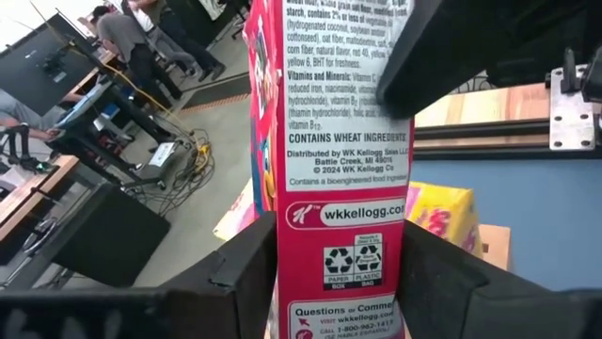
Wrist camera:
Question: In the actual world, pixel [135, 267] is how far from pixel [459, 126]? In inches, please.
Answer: about 84.6 in

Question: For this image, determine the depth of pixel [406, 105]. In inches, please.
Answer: about 2.8 in

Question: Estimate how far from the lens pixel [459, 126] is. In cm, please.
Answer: about 57.5 cm

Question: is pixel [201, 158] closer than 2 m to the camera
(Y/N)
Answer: N

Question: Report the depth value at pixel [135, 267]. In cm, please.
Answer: about 202.0 cm

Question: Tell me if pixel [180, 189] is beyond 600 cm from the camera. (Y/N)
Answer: N

